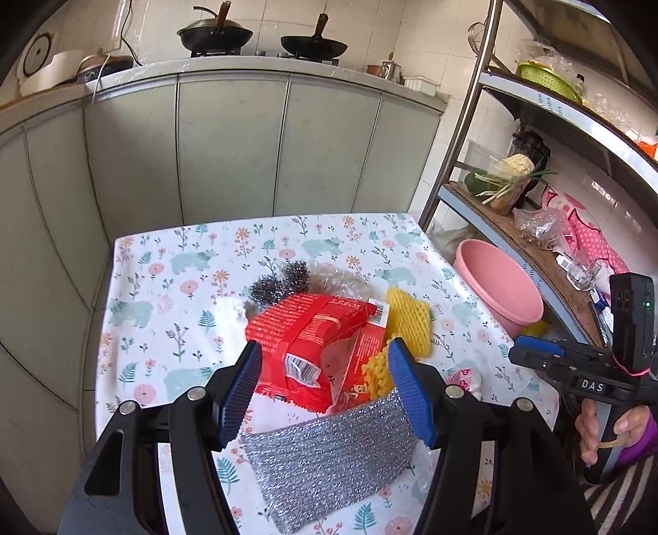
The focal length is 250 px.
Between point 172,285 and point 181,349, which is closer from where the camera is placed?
point 181,349

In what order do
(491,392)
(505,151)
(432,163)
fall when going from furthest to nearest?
(432,163)
(505,151)
(491,392)

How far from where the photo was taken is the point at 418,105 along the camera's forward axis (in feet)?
2.99

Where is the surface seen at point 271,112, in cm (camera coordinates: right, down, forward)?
(-20.3, -61.1, 75.9)

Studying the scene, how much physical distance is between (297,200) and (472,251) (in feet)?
2.64

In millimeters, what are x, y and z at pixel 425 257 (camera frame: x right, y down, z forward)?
(167, -39, 407)

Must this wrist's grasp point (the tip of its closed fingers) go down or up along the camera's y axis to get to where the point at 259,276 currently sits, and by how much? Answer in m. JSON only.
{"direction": "up", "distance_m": 0.039}

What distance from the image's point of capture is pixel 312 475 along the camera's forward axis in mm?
145

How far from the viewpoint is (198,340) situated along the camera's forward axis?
0.23m

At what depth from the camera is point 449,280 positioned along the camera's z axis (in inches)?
14.69

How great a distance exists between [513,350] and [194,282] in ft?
1.15

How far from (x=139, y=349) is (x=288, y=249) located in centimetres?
23.5

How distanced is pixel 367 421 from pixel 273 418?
85 mm

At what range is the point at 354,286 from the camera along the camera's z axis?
0.28 metres

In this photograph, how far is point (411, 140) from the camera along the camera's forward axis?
1048 mm

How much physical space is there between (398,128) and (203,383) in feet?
3.91

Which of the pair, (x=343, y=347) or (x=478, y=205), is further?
(x=478, y=205)

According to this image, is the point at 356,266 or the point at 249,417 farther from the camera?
the point at 356,266

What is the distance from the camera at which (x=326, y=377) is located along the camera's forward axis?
175mm

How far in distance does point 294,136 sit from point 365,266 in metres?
0.76

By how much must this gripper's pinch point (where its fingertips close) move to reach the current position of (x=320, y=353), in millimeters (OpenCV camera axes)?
(-5, 19, 49)

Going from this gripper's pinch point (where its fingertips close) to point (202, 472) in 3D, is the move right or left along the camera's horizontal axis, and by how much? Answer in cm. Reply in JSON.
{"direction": "left", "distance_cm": 2.9}

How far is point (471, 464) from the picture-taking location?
42 mm

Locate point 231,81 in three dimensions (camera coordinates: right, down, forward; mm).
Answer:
(-324, -674, 619)

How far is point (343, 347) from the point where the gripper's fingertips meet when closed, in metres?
0.09

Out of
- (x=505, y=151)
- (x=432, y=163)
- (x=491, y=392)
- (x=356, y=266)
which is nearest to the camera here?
(x=491, y=392)

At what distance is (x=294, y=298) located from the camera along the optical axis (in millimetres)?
227
